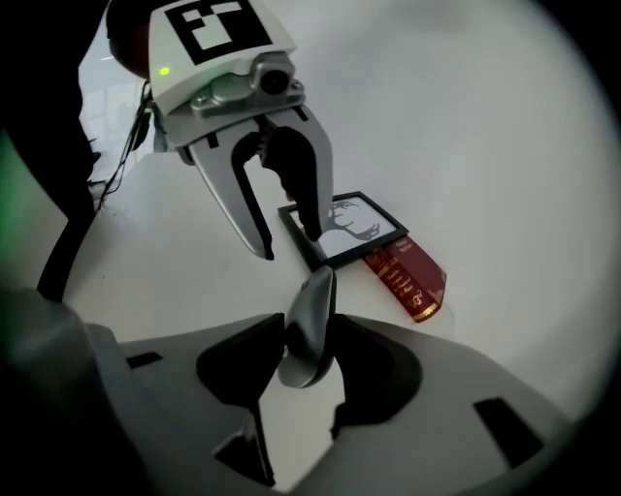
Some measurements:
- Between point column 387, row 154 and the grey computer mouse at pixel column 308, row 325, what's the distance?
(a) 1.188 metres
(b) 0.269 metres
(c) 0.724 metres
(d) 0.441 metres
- d
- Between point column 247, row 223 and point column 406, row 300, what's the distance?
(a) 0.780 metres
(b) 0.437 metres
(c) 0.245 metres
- c
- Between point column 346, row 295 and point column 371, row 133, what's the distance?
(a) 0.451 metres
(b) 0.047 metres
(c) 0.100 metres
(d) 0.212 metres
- a
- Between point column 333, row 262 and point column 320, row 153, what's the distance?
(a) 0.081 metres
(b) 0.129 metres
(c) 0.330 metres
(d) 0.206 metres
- b
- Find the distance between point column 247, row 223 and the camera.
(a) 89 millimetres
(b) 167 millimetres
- a
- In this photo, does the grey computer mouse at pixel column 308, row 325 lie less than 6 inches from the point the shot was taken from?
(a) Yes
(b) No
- a
